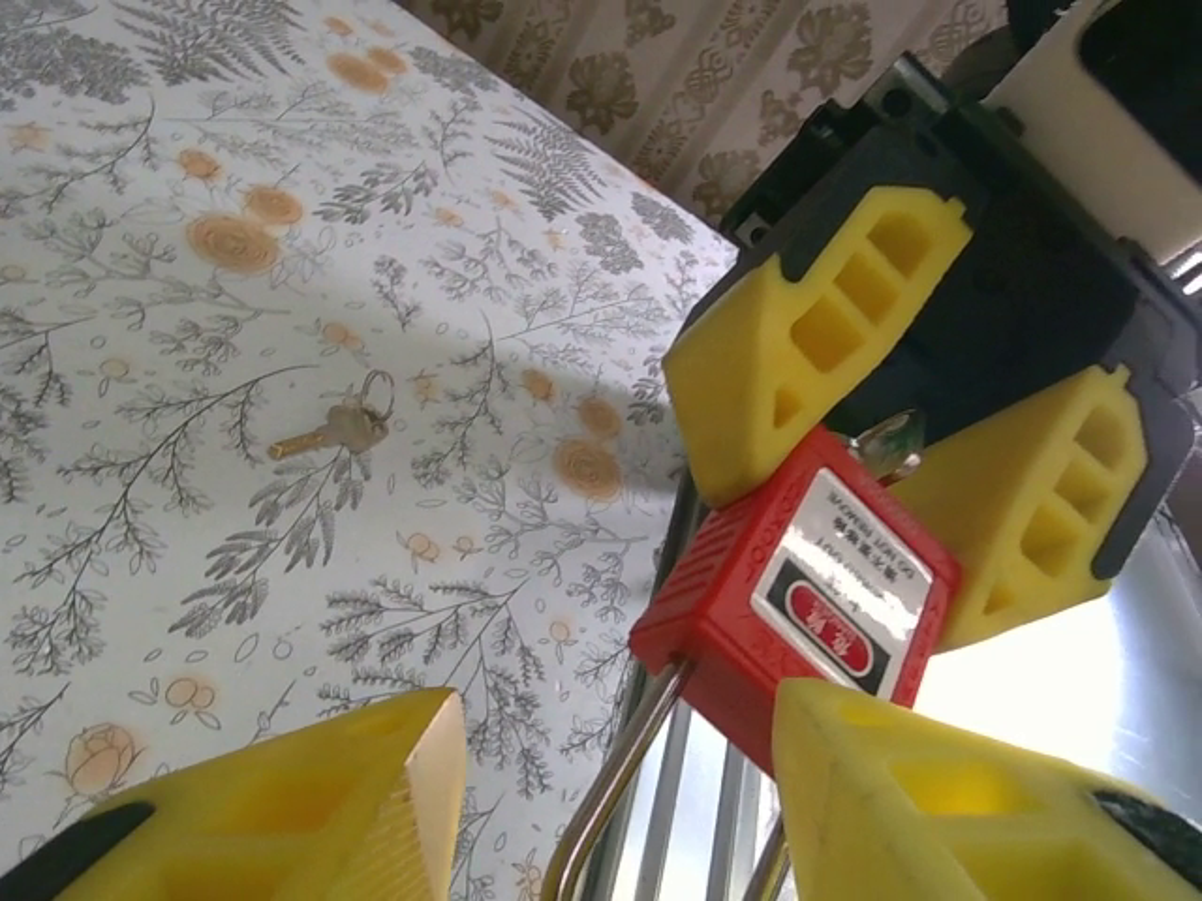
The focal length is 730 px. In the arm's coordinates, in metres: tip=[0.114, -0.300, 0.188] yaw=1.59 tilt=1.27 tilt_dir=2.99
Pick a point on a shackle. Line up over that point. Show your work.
Shackle: pixel (611, 789)
Going straight down, the gripper lands at: (606, 731)
Offset right in the image: about 0.000 m
Offset up in the image: about -0.008 m
Image right, in the arm's axes = (cos(yaw), sin(yaw)) = (cos(1.59), sin(1.59)) = (-0.019, 1.000)
Image up, in the arm's axes = (-sin(yaw), cos(yaw)) = (-1.000, -0.019)
Move = offset right * image right + offset up * image up = 0.000 * (-0.019, 1.000) + (-0.008) * (-1.000, -0.019) = (0.008, 0.000) m
Goal = tip + move = (0.114, -0.300) + (0.008, 0.000) = (0.122, -0.300) m
Distance to move = sqrt(0.008^2 + 0.000^2) = 0.008 m
Lined up already (within 0.02 m)? 0.008 < 0.02, so yes
